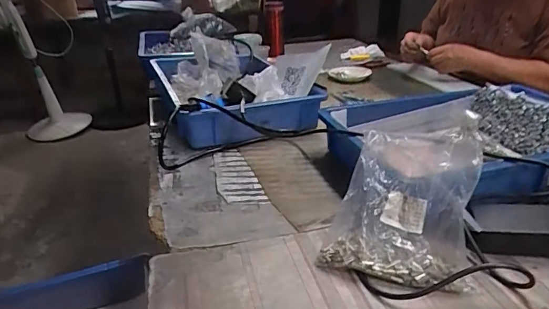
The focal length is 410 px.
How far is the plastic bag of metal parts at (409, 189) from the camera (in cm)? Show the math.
Edges: (405, 133), (405, 286)
True span ≈ 18.0 cm
Span in the image = 286 - 133 = 153 px
Depth = focal length × true span / span in the image = 410 × 18.0 / 153 = 48.2 cm
